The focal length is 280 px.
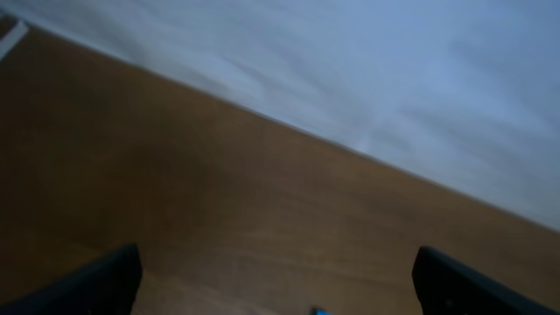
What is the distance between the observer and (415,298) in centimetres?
52.5

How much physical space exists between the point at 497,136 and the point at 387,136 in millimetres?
200

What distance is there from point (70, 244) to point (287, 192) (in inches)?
14.65

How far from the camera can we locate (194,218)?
497mm

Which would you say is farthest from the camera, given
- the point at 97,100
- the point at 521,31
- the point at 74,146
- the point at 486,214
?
the point at 486,214

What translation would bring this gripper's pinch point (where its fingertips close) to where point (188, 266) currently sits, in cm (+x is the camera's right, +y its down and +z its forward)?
(-13.7, 13.8, 35.7)

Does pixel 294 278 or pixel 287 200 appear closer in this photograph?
pixel 294 278

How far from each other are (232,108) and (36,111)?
1.217 ft

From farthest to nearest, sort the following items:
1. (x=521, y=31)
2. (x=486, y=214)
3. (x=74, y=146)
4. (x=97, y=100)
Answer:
(x=486, y=214) → (x=97, y=100) → (x=74, y=146) → (x=521, y=31)

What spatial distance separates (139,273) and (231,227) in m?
0.418

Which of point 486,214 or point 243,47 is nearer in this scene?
point 243,47

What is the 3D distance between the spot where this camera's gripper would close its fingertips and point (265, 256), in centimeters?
42.0

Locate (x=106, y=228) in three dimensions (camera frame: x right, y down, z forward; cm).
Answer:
(-26.8, 11.3, 45.1)

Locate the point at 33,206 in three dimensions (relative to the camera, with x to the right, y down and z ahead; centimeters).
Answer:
(-37.6, 7.5, 44.0)

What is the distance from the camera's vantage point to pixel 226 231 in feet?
1.637

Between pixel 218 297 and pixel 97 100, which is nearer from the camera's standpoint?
pixel 218 297

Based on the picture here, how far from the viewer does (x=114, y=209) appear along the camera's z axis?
46.9 cm

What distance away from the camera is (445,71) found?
18.44 inches

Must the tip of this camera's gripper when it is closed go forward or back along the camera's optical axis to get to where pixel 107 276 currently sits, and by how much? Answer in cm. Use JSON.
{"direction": "back", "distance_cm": 1.7}

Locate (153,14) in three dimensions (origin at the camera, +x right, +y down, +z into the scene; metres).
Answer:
(-0.226, -0.271, 0.531)

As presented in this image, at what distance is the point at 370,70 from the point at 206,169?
1.166 feet

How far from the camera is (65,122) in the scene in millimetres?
526

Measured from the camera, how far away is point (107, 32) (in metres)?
0.595

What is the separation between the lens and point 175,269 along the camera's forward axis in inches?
17.59

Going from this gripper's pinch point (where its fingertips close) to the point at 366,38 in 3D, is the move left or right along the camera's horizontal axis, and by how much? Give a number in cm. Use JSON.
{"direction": "right", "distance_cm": 15.1}

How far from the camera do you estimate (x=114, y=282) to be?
0.273ft

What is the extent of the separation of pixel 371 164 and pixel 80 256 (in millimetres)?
596
